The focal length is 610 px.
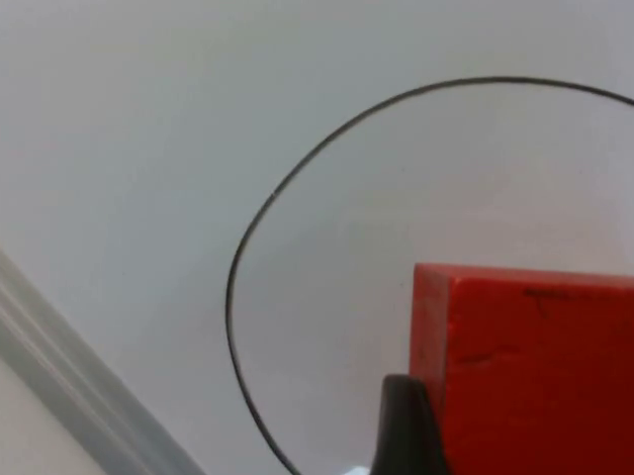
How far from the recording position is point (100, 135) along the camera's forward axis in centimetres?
14.6

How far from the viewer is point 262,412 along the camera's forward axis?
0.468 ft

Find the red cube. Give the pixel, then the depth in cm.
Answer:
(539, 370), 8.8 cm

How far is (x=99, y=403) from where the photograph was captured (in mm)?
145

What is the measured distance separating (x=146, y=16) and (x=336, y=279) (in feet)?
0.248

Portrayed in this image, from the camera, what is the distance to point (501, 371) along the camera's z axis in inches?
3.45

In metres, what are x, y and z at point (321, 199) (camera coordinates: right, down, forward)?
(0.001, -0.009, 0.143)

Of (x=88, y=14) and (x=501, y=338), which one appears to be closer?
(x=501, y=338)

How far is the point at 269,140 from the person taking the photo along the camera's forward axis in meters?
0.144

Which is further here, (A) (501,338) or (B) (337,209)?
(B) (337,209)

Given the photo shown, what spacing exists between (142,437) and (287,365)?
38 mm

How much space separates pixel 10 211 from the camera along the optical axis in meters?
0.146

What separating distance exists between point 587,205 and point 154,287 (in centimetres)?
10.1

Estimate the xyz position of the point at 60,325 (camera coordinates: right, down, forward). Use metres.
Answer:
(-0.060, 0.021, 0.145)

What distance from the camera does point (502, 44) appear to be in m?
0.142

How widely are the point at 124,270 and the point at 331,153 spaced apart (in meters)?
0.056

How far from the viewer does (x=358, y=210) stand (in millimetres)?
142
